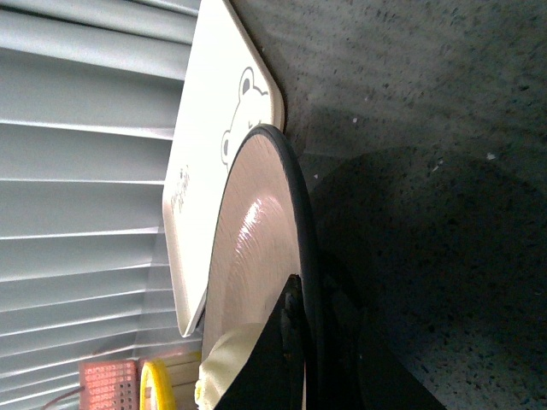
Question: How far into the scene is the spot at pixel <323, 194>, counting from the camera?
Answer: 0.191 m

Question: For the spot at pixel <457, 123> and the spot at pixel <307, 231>, how much farther from the camera is the first?
Answer: 0.031 m

Question: Distance, the spot at pixel <185, 322> to the spot at pixel <457, 123>?
Answer: 0.445 m

Question: How long would a straight line from the spot at pixel <323, 194> to the spot at pixel <450, 336> be?
Answer: 0.096 m

